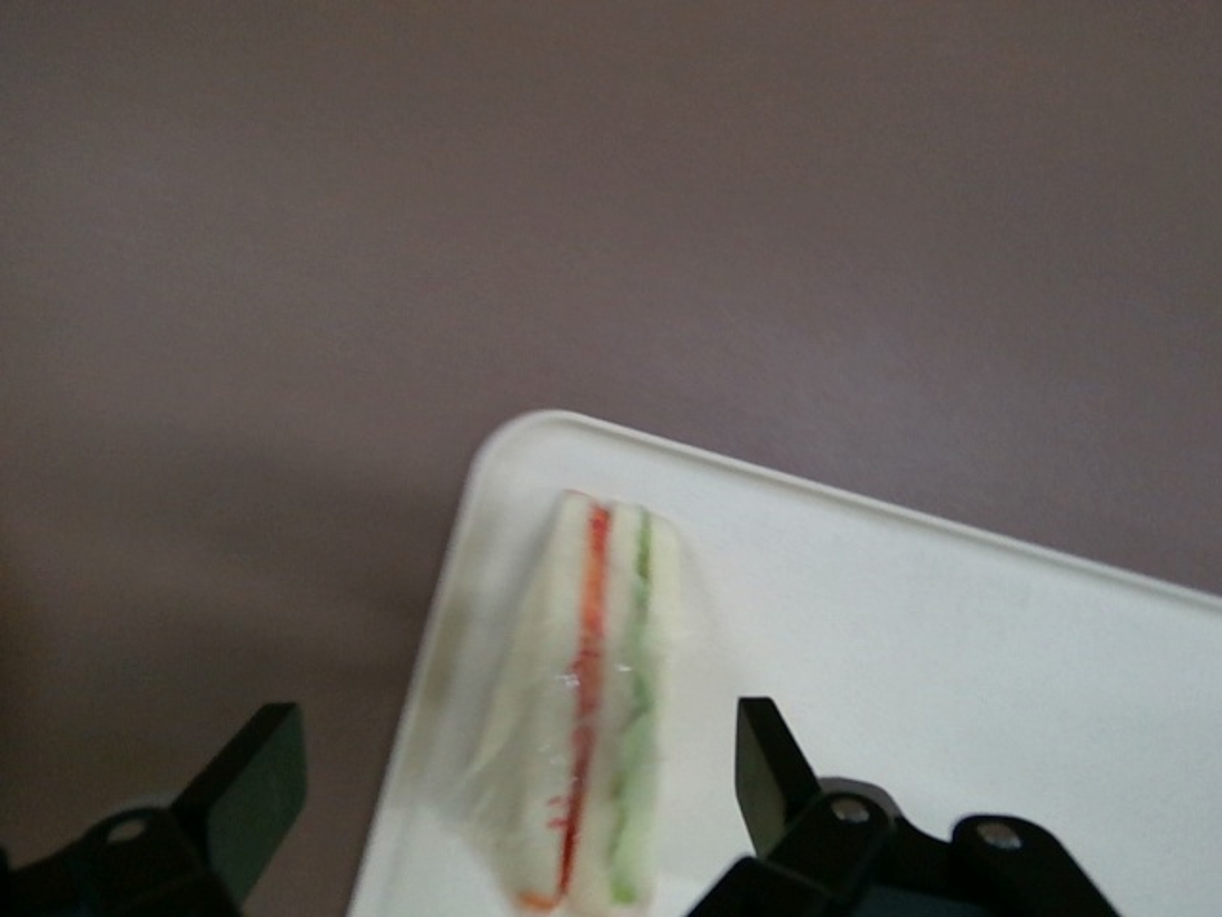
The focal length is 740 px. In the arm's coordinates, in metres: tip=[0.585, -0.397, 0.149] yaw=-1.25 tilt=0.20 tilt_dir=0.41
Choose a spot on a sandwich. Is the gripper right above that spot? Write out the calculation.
Sandwich: pixel (589, 726)
Spot straight below the gripper: (589, 612)
Error right in the picture: about -0.001 m
Error up in the picture: about -0.044 m
Picture right, in the arm's axes = (cos(yaw), sin(yaw)) = (cos(-1.25), sin(-1.25)) = (0.315, -0.949)
Picture up, in the arm's axes = (-sin(yaw), cos(yaw)) = (0.949, 0.315)
Move = error right * picture right + error up * picture up = -0.001 * (0.315, -0.949) + (-0.044) * (0.949, 0.315) = (-0.042, -0.013) m
Goal = tip + move = (0.585, -0.397) + (-0.042, -0.013) = (0.543, -0.410) m
Distance to move = sqrt((-0.042)^2 + (-0.013)^2) = 0.044 m
Lined up (within 0.02 m)? 0.044 >= 0.02, so no
